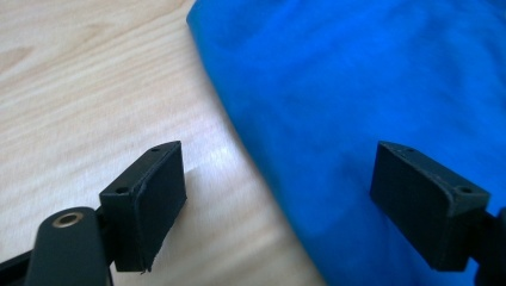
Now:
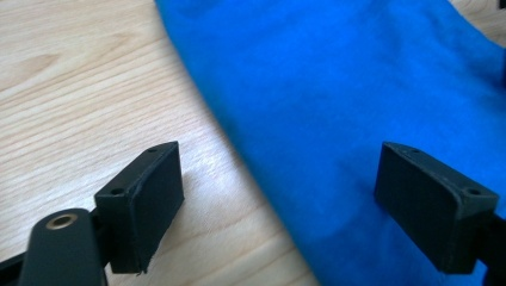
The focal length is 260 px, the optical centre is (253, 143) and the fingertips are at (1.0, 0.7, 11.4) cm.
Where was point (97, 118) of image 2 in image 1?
[74, 111]
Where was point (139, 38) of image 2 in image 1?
[113, 28]
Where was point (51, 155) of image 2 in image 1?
[27, 149]
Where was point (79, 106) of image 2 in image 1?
[53, 99]
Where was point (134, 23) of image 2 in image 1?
[107, 13]
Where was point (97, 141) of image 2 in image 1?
[76, 133]
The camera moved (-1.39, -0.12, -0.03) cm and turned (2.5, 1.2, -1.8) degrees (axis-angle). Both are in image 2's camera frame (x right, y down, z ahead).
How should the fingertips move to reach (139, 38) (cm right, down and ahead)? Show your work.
Match in image 1: (113, 28)
Lens distortion: small
Without the rotation = (113, 28) rotated by (-2.5, -1.2, 1.8) degrees = (112, 36)
Disparity in x = 112 − 139 = -27 px
Pixels from centre = 112 − 253 = -141 px
Depth = (focal length × move right − pixels from centre × move ahead) / disparity = (260 × (-1.39) − (-141) × (-0.03)) / (-27) = (-361.4 − 4.23) / (-27) = -365.63 / (-27) = 13.5 cm
Right of the camera = (x − centre x) × depth / focal length = (139 − 253) × 13.5 / 260 = -5.9 cm
Down from the camera = (y − centre y) × depth / focal length = (38 − 143) × 13.5 / 260 = -5.5 cm
From the fingertips = (right, down, depth) − fingertips = (-5.9, -5.5, 13.5) − (1.0, 0.7, 11.4) = (-6.9, -6.2, 2.1) cm
Would the fingertips close on that exact spot? no
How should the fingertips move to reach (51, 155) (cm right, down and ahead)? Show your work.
Match in image 1: (27, 149)
Lens distortion: small
Without the rotation = (27, 149) rotated by (-2.5, -1.2, 1.8) degrees = (17, 153)
Disparity in x = 17 − 51 = -34 px
Pixels from centre = 17 − 253 = -236 px
Depth = (focal length × move right − pixels from centre × move ahead) / disparity = (260 × (-1.39) − (-236) × (-0.03)) / (-34) = (-361.4 − 7.08) / (-34) = -368.48 / (-34) = 10.8 cm
Right of the camera = (x − centre x) × depth / focal length = (51 − 253) × 10.8 / 260 = -8.4 cm
Down from the camera = (y − centre y) × depth / focal length = (155 − 143) × 10.8 / 260 = 0.5 cm
From the fingertips = (right, down, depth) − fingertips = (-8.4, 0.5, 10.8) − (1.0, 0.7, 11.4) = (-9.4, -0.2, -0.6) cm
Would the fingertips close on that exact spot? no
